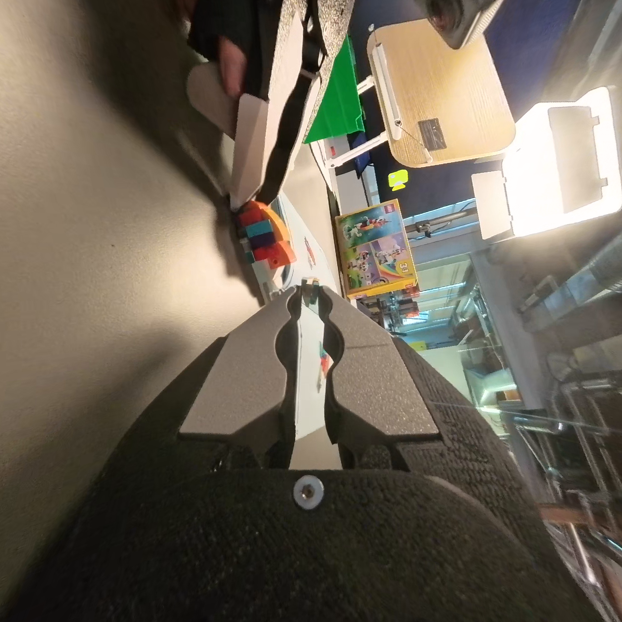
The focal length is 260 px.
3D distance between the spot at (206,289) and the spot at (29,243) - 3 in
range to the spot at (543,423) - 155 in
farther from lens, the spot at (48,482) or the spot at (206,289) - the spot at (206,289)
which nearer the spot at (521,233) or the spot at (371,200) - the spot at (521,233)
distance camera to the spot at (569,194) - 17 in
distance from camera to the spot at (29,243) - 3 in
